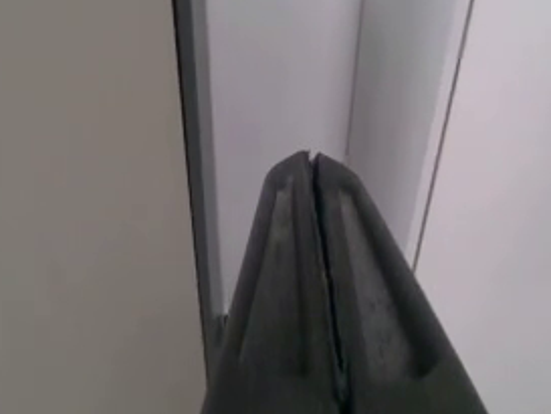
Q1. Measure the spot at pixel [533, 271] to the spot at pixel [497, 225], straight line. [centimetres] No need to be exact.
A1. 9 centimetres

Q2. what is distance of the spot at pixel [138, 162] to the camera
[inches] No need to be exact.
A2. 21 inches

